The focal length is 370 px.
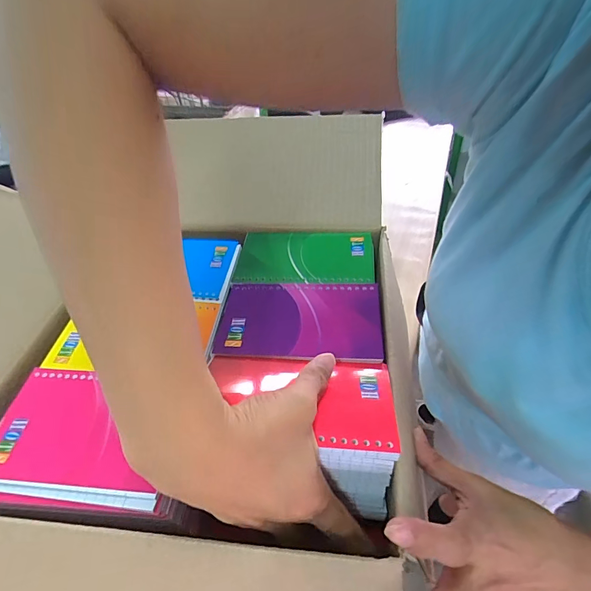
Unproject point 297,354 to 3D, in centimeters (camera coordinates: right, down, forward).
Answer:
(0.1, 4.4, 27.4)

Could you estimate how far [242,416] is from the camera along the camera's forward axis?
175 millimetres

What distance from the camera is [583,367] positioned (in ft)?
0.688

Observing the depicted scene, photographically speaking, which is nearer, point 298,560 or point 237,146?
point 298,560

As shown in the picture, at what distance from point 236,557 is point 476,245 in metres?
0.221

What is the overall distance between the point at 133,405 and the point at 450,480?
0.226 metres

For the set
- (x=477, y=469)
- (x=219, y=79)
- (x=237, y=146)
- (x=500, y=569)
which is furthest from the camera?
(x=477, y=469)

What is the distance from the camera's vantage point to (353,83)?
17.0 centimetres

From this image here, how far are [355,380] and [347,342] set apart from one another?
0.035 m

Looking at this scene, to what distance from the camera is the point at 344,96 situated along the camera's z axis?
0.177 meters

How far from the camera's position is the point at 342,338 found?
10.97 inches

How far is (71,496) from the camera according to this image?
0.725ft

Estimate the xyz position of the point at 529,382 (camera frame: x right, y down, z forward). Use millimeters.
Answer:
(147, 55, 231)

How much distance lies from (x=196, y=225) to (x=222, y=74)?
0.254 meters

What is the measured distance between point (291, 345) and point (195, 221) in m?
0.200

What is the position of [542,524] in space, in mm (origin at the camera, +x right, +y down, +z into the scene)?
(158, 147, 235)

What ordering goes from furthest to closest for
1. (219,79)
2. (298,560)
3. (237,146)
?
(237,146) > (298,560) > (219,79)

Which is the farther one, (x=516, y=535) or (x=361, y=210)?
(x=361, y=210)

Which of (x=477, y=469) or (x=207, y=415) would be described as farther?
(x=477, y=469)

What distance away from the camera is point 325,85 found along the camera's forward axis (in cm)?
16.8

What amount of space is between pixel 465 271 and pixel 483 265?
0.014m

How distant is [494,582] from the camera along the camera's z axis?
214mm

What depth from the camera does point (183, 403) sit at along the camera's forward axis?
0.167 metres
